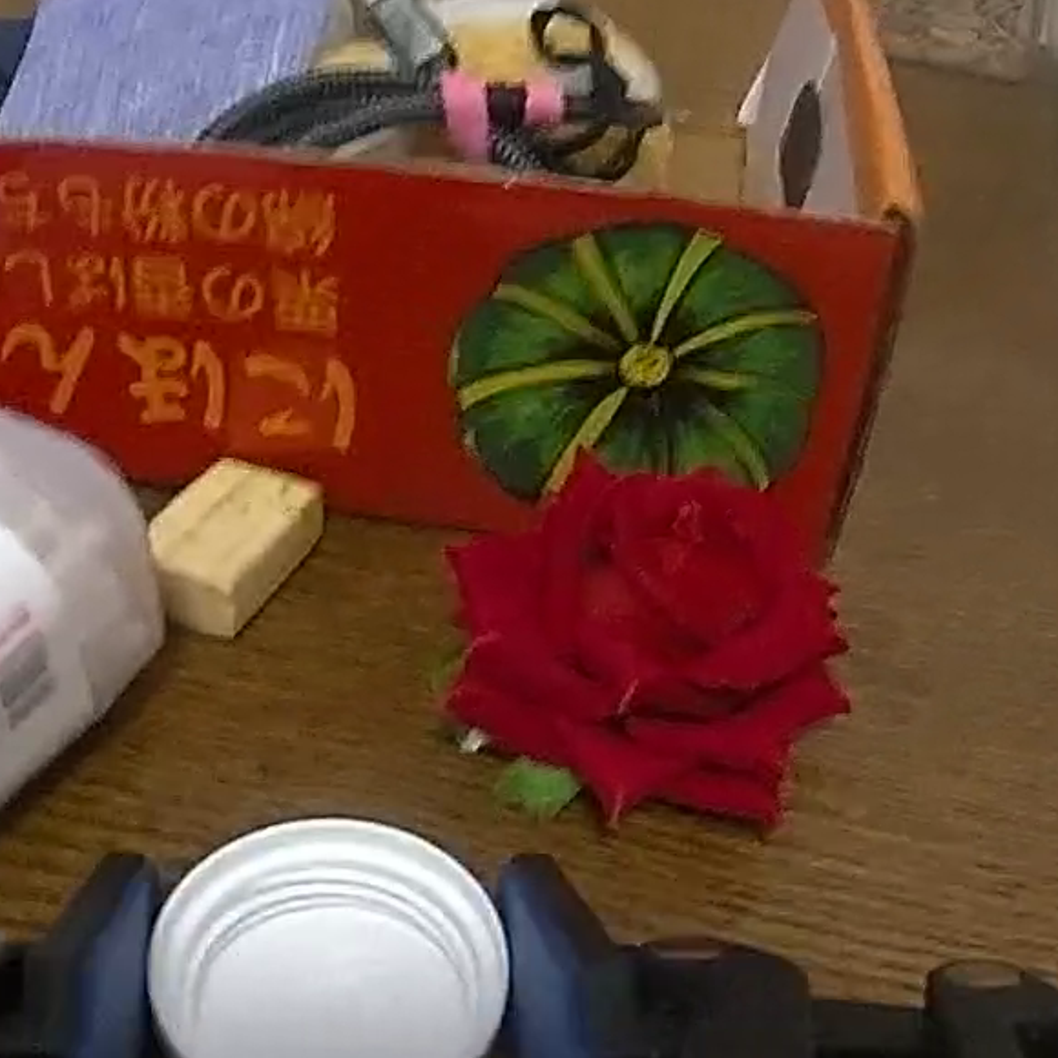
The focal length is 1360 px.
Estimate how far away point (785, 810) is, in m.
0.192
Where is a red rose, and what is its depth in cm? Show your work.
Pixel: (655, 644)
Endpoints: (467, 630), (843, 648)
Size in the image = √((843 − 467)² + (648 − 630)²) = 376 px
Actual size ≈ 5.4 cm
Distance = focal length × actual size / size in the image = 1360 × 5.4 / 376 = 19.5 cm
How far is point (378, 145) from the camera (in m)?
0.276
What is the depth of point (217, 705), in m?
0.211
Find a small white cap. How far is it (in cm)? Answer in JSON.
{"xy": [321, 965], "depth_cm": 12.9}
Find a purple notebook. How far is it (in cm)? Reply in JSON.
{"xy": [148, 51], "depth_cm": 31.3}
